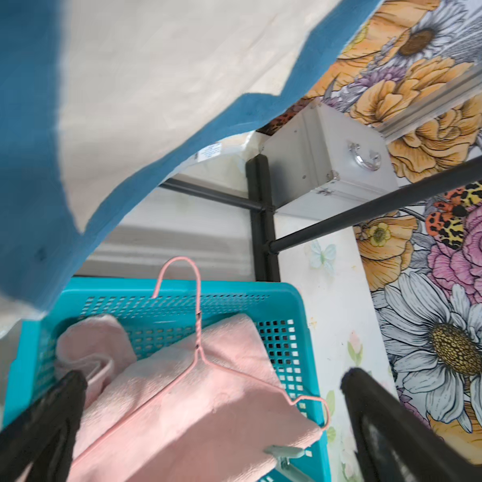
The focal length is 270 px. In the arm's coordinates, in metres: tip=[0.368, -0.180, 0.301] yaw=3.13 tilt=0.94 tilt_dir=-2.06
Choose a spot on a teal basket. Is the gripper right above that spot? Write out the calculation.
Teal basket: at (158, 322)
Where the gripper would land: (97, 351)
Error right in the picture ≈ 0.087 m
Error up in the picture ≈ 0.030 m
Picture right, in the arm's axes = (cos(yaw), sin(yaw)) = (cos(3.13), sin(3.13)) = (-1.000, 0.012)
Picture up, in the arm's axes = (-sin(yaw), cos(yaw)) = (-0.012, -1.000)
Move = error right × picture right + error up × picture up = 0.087 × (-1.000, 0.012) + 0.030 × (-0.012, -1.000) = (-0.087, -0.029) m
Target = tip + move = (0.368, -0.180) + (-0.087, -0.029) = (0.281, -0.209) m
Length of the move = √((-0.087)² + (-0.029)²) = 0.092 m
Lined up (within 0.02 m)? 0.092 ≥ 0.02, so no
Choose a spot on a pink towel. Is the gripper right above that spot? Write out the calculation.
Pink towel: at (201, 436)
Where the gripper would land: (97, 351)
Error right in the picture ≈ 0.128 m
Error up in the picture ≈ -0.093 m
Picture right, in the arm's axes = (cos(yaw), sin(yaw)) = (cos(3.13), sin(3.13)) = (-1.000, 0.012)
Picture up, in the arm's axes = (-sin(yaw), cos(yaw)) = (-0.012, -1.000)
Move = error right × picture right + error up × picture up = 0.128 × (-1.000, 0.012) + (-0.093) × (-0.012, -1.000) = (-0.127, 0.095) m
Target = tip + move = (0.368, -0.180) + (-0.127, 0.095) = (0.241, -0.085) m
Length of the move = √((-0.127)² + 0.095²) = 0.159 m
Lined up (within 0.02 m)? 0.159 ≥ 0.02, so no
